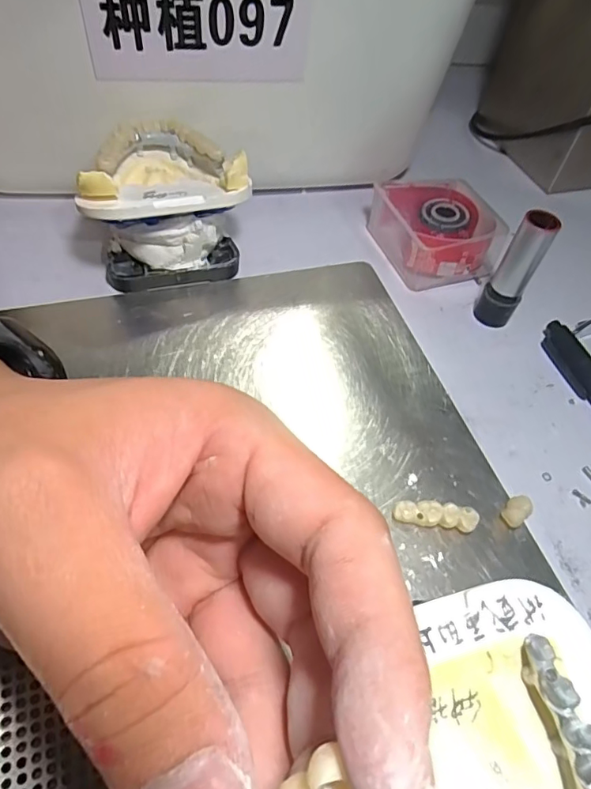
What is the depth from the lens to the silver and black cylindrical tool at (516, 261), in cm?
24.6
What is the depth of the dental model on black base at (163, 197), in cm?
25.8
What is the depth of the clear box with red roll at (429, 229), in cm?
28.6
